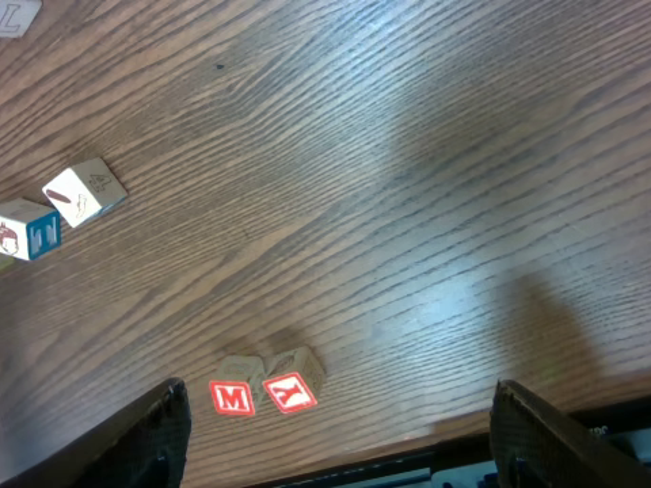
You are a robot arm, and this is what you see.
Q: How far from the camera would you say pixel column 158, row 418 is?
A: Looks like 8.0 cm.
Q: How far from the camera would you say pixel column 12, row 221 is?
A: Looks like 29.4 cm.
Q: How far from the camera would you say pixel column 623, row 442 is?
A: Looks like 28.0 cm.
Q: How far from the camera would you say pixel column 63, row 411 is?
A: Looks like 41.4 cm.
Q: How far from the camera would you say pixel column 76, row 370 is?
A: Looks like 38.7 cm.
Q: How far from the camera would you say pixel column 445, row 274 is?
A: Looks like 27.7 cm.
